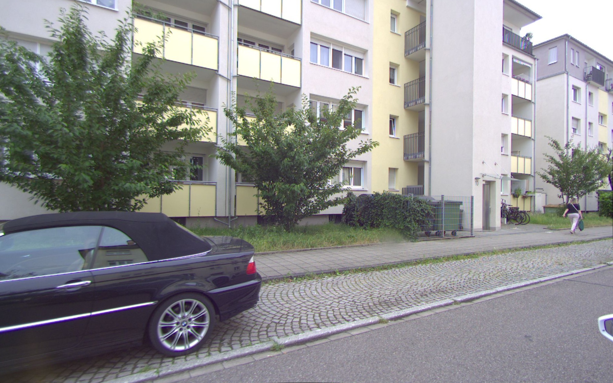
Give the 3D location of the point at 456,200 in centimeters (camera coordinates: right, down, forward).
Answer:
(557, 24, 1183)

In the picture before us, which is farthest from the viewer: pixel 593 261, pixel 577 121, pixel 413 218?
pixel 577 121

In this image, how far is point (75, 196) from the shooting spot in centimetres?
706

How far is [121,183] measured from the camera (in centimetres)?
675

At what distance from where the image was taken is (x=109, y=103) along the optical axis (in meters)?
6.86

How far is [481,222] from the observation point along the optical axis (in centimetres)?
1532

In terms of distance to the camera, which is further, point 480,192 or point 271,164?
point 480,192

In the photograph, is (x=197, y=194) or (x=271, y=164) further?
(x=197, y=194)

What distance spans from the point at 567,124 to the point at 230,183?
30723 mm

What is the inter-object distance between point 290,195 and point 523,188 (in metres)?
22.6

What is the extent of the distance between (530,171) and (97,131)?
92.7 feet

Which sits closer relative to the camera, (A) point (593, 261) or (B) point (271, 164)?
(A) point (593, 261)

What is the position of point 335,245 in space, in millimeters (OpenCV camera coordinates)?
(740, 1410, 8853)

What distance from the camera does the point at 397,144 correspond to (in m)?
17.3

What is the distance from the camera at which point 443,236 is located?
1123 cm

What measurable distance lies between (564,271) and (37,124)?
38.9 ft

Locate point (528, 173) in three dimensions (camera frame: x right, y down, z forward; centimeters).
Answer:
(2024, -177, 2894)

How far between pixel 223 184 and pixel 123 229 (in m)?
9.45

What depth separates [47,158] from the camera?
6.67 meters

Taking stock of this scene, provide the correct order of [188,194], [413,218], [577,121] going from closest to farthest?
1. [413,218]
2. [188,194]
3. [577,121]

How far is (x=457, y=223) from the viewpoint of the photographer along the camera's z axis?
11958 mm

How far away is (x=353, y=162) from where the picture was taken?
1615 cm

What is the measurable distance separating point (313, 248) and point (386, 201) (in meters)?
4.06
